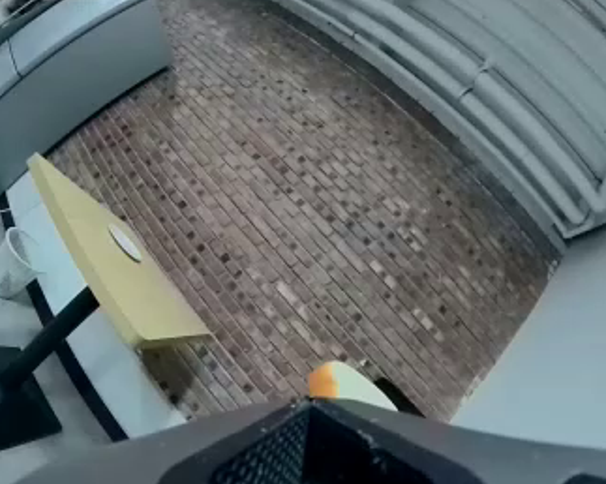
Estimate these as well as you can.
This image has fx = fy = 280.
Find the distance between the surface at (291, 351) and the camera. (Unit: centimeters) 128.3 centimeters
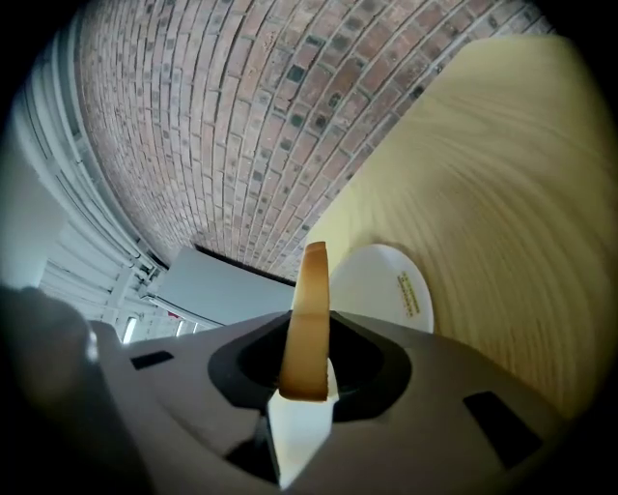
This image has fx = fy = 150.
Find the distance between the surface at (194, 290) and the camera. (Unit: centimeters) 100.7 centimeters
